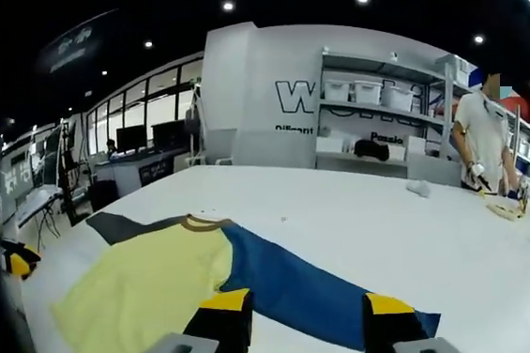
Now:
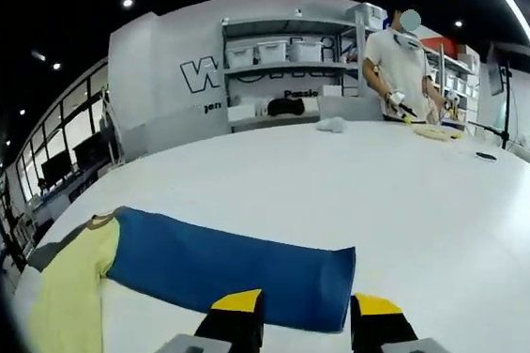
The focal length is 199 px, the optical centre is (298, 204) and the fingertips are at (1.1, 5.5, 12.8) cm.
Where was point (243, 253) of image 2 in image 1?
[346, 297]
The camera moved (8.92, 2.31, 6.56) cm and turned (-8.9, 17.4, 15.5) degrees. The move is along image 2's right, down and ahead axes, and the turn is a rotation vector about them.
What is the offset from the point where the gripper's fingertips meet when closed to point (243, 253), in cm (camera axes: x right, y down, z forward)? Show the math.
Same point in image 1: (346, 297)
Lens distortion: too large to triangulate
Depth ≈ 20.9 cm
Right of the camera ≈ -6.1 cm
Down from the camera ≈ 5.4 cm
From the fingertips = (right, down, depth) - fingertips = (-6.1, 5.4, 20.9) - (1.1, 5.5, 12.8) = (-7.2, -0.1, 8.1) cm
Between the fingers? no
